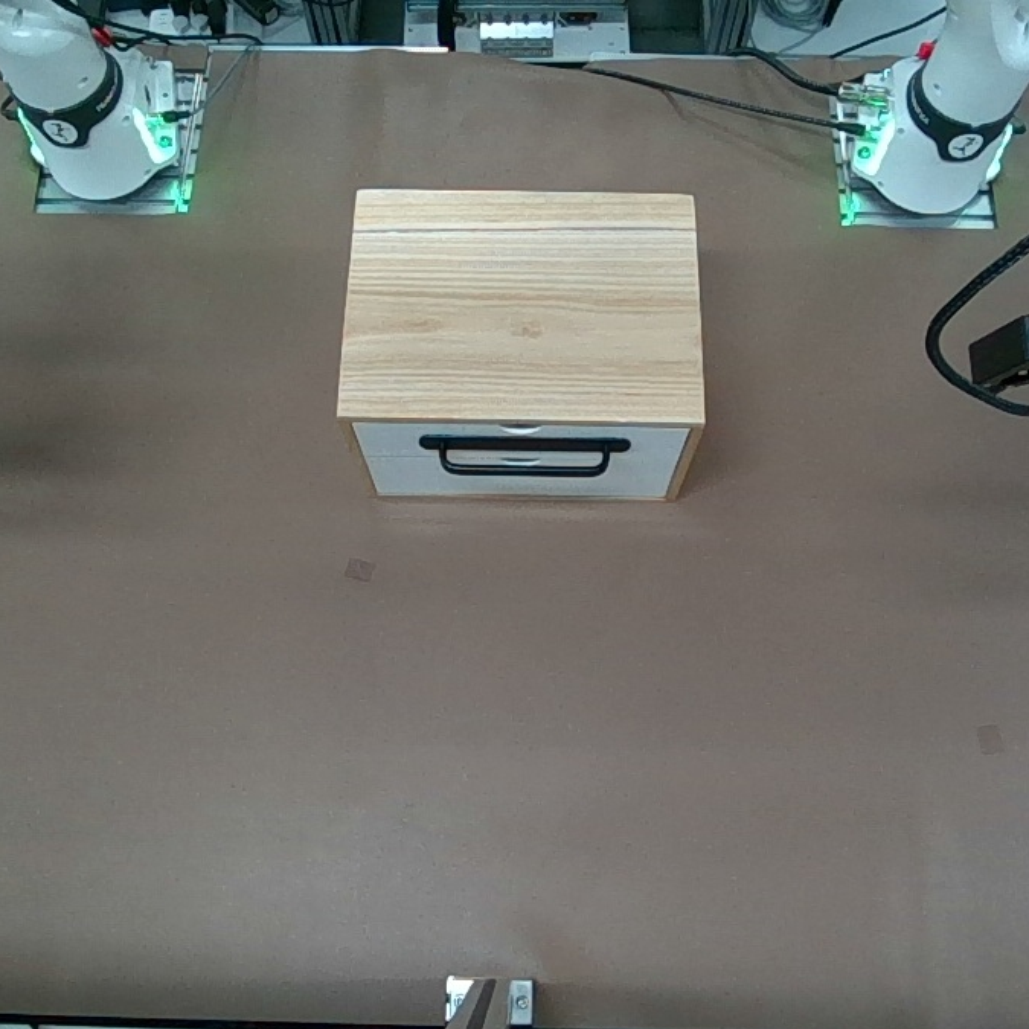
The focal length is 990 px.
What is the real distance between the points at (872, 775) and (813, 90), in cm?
88.9
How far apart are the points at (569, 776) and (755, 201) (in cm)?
76.3
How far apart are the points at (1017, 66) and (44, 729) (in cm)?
124.8
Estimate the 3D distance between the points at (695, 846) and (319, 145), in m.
0.98
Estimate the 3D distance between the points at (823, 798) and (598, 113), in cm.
89.8
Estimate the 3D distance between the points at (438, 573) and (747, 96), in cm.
77.5
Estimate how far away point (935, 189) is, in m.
1.22
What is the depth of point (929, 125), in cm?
115.2
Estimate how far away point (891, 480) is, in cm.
114.5
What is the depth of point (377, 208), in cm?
101.0
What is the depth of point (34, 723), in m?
1.06
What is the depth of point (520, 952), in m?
0.98
